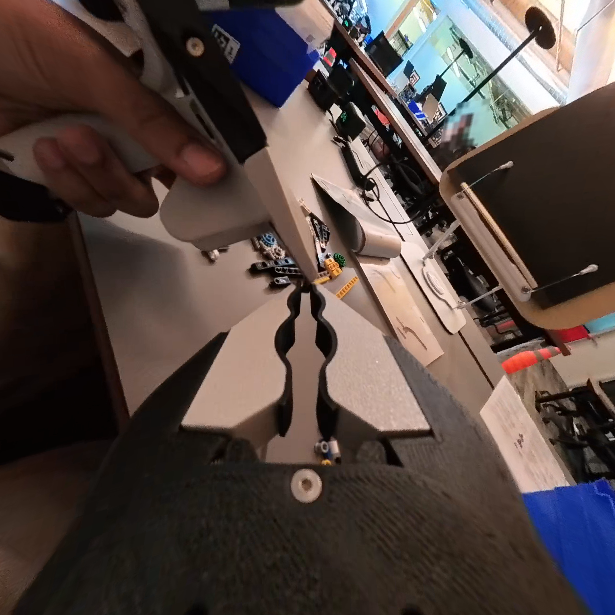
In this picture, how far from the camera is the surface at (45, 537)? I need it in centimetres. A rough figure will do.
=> 13 centimeters
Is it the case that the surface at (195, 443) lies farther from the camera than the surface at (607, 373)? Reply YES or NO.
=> NO
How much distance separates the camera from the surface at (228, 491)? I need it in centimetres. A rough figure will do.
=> 5 centimeters
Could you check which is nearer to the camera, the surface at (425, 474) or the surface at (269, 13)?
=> the surface at (425, 474)
